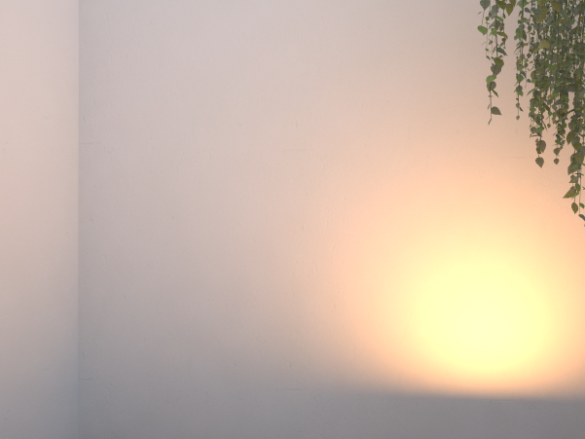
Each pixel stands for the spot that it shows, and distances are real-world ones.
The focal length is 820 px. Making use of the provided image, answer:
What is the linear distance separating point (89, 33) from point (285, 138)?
817 mm

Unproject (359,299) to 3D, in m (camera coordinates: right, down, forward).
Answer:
(0.25, 0.29, 3.00)

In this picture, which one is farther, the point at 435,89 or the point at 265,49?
the point at 265,49

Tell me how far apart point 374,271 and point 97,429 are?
47.9 inches

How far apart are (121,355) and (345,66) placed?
1352 mm

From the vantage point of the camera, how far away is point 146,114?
10.5 ft

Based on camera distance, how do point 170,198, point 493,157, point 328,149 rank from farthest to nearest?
point 170,198, point 328,149, point 493,157

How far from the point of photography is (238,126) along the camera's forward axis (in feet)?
10.2

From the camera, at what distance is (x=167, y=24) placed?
3166mm

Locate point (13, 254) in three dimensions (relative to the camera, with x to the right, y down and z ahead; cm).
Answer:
(-87, 12, 301)

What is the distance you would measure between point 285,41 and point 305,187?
522mm

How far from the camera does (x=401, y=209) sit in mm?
2930

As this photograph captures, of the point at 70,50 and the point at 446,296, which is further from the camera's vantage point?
the point at 70,50

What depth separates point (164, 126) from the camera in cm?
320

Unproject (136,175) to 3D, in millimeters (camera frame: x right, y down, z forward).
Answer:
(-542, -158, 3244)

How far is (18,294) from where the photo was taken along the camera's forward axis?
3.04 m

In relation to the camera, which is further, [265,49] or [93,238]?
[93,238]

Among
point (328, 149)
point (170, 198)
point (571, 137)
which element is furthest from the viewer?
point (170, 198)

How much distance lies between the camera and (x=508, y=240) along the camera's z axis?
281cm

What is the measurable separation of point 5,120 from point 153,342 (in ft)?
3.04

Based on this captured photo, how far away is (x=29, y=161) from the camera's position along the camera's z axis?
3.06m

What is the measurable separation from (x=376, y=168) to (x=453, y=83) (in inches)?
16.0

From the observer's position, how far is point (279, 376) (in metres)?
3.12
